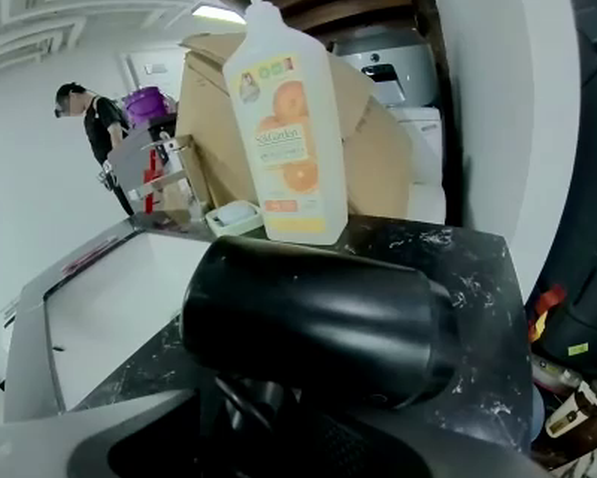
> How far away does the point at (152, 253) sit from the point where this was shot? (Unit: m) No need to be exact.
0.45 meters
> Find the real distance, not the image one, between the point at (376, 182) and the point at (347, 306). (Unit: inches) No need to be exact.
14 inches
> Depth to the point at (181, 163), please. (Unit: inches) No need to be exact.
15 inches
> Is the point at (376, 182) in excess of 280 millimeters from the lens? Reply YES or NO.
YES
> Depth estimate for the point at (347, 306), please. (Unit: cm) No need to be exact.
8 centimeters
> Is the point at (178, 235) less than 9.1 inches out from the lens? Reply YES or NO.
NO
